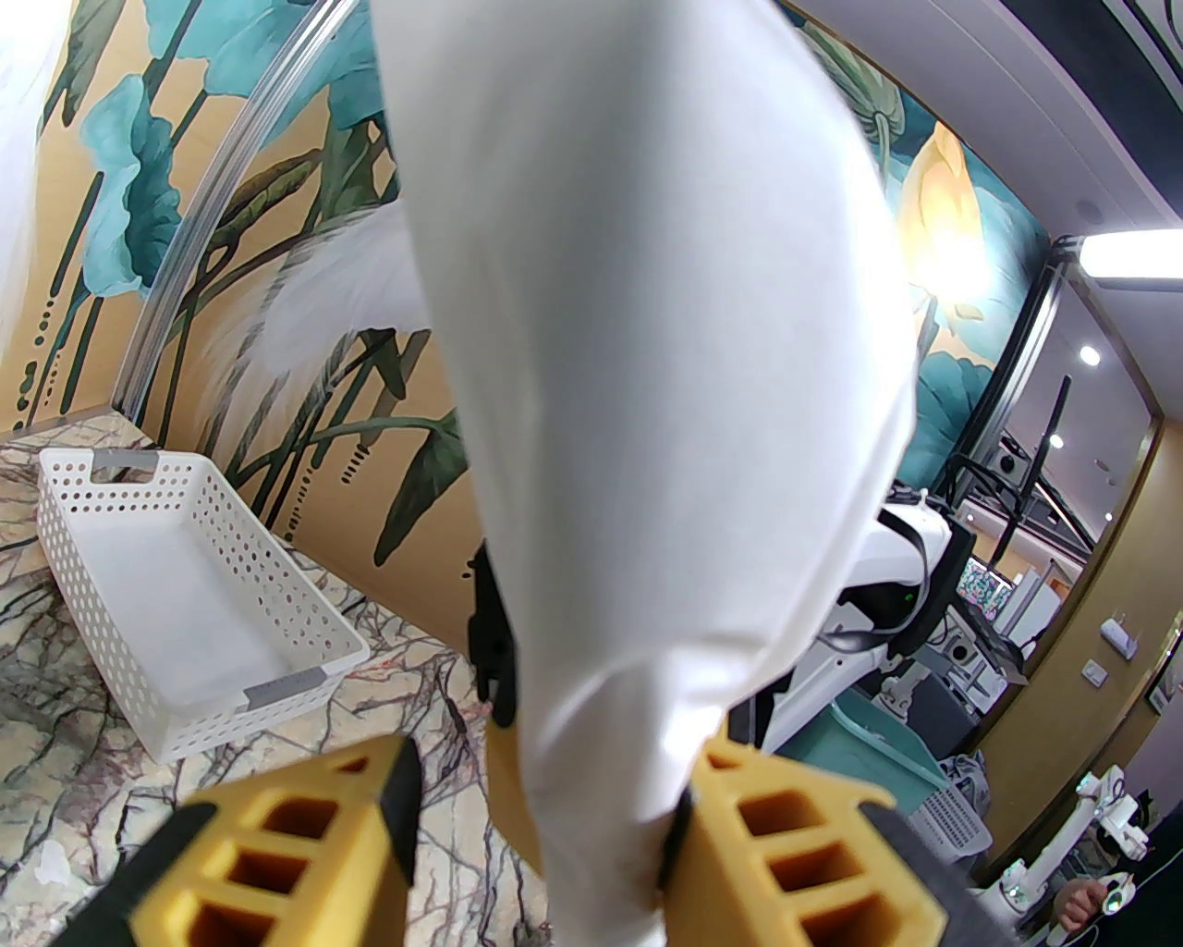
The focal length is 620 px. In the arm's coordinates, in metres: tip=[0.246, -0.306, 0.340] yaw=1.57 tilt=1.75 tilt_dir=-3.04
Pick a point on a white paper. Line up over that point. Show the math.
White paper: at (654, 235)
Where the gripper would land: below the image
Gap right in the image: about -0.023 m
Gap up in the image: about -0.017 m, after correcting for the viewing angle (in raw pixels, the point is above the landing spot)
Image right, in the arm's axes = (cos(yaw), sin(yaw)) = (cos(1.57), sin(1.57)) = (0.001, 1.000)
Image up, in the arm's axes = (-sin(yaw), cos(yaw)) = (-1.000, 0.001)
Move = gap right * image right + gap up * image up = -0.023 * (0.001, 1.000) + (-0.017) * (-1.000, 0.001) = (0.017, -0.023) m
Goal = tip + move = (0.246, -0.306) + (0.017, -0.023) = (0.263, -0.329) m
Distance to move = sqrt(0.017^2 + (-0.023)^2) = 0.029 m
Lined up already (within 0.02 m)? 0.029 >= 0.02, so no
